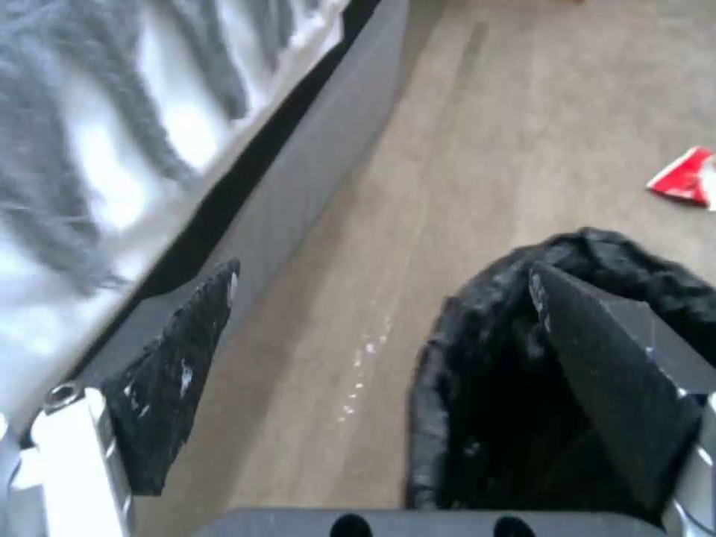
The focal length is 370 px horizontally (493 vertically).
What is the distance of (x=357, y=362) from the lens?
21.72 inches

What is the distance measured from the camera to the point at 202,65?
257 millimetres

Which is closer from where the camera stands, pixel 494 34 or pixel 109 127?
pixel 109 127

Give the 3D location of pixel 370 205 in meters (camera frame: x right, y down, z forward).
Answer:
(0.023, -0.097, 0.734)

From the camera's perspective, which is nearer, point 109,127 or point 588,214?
point 109,127

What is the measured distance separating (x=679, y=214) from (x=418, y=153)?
0.51 metres

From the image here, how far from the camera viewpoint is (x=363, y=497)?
1.490 feet

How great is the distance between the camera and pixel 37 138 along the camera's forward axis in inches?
6.71

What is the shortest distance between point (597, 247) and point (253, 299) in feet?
1.55

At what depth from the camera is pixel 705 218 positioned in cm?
66.4

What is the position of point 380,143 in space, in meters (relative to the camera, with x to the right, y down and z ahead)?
(0.050, -0.219, 0.840)

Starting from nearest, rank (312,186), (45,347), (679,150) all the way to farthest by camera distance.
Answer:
(45,347)
(312,186)
(679,150)

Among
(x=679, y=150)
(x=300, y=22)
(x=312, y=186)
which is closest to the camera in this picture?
(x=300, y=22)

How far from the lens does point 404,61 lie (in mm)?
1042

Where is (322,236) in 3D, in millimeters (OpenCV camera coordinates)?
(-70, -48, 694)

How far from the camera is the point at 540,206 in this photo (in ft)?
2.32

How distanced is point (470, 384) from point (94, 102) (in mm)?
279

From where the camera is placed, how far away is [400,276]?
0.64 metres

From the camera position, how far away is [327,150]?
641mm

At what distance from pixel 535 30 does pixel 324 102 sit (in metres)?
0.86

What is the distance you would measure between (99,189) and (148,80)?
0.194ft

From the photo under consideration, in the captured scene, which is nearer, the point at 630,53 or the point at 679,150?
the point at 679,150

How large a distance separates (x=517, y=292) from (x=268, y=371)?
1.295 feet
